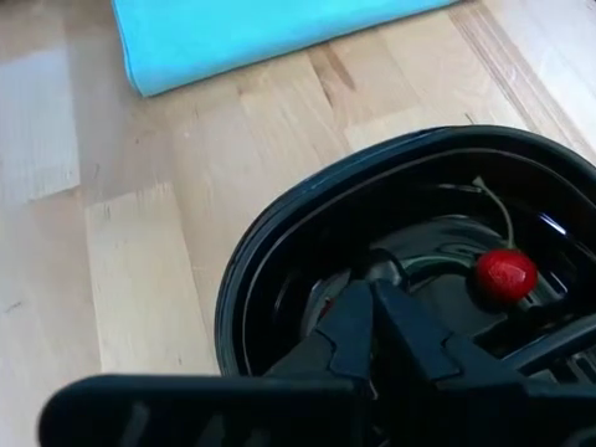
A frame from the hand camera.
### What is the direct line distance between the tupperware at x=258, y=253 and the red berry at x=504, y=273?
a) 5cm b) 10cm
b

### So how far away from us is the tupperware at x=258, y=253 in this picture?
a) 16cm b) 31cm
a

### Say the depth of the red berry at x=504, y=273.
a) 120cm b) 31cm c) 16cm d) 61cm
c

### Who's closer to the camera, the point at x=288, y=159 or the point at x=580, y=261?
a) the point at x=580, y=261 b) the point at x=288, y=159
a

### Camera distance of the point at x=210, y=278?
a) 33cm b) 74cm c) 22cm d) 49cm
c

